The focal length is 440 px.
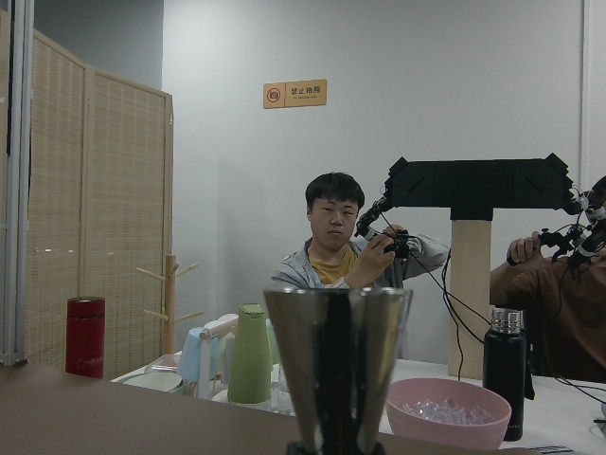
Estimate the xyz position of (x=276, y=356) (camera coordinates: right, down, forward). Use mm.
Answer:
(-57, 263, 911)

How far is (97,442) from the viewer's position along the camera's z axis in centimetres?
52.9

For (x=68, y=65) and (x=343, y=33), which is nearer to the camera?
(x=68, y=65)

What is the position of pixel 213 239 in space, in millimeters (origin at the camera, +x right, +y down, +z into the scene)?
(-569, 60, 2785)

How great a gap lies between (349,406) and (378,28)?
8.786ft

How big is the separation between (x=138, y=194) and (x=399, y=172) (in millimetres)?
1159

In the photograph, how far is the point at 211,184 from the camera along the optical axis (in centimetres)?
279.7

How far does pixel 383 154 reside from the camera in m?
2.47

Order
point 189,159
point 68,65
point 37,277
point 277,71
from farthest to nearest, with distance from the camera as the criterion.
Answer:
point 189,159 → point 277,71 → point 68,65 → point 37,277

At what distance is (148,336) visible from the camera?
6.283 feet

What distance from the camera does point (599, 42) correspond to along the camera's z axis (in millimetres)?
2145

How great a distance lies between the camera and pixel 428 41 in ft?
7.87

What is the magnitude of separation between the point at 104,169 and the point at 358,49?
1.58 meters

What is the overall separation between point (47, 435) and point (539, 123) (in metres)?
2.40

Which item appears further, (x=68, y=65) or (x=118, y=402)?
(x=68, y=65)

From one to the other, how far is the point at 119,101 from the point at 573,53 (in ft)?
7.05

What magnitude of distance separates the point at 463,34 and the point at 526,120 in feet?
1.88

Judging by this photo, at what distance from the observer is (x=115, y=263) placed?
1.76m

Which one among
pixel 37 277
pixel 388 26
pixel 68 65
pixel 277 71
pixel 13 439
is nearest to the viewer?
pixel 13 439

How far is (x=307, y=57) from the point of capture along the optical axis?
261.4 cm

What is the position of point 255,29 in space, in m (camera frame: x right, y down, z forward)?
(-0.299, -1.236, 2.722)

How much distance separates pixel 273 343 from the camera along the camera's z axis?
900 mm

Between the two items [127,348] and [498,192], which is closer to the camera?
[498,192]
